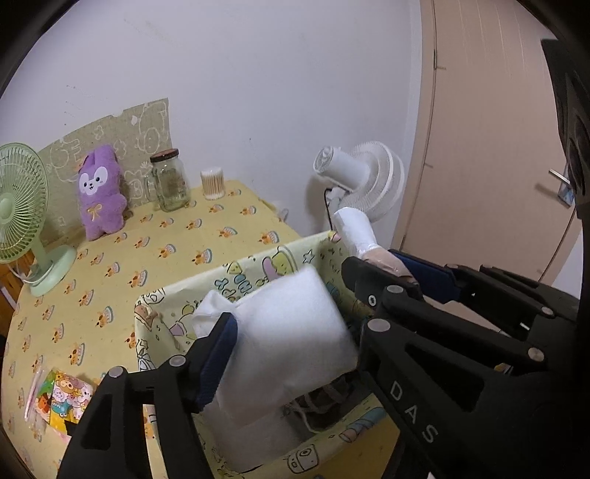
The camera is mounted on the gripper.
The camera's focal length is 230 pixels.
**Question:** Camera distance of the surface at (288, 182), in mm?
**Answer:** 758 millimetres

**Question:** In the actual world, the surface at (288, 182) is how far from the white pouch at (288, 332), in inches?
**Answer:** 27.9 inches

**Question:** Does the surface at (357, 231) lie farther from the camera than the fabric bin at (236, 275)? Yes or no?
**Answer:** no

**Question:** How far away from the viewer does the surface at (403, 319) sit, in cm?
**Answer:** 7.3 centimetres

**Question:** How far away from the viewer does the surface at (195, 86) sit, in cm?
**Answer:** 42.4 centimetres

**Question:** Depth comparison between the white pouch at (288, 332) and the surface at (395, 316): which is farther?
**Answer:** the white pouch at (288, 332)

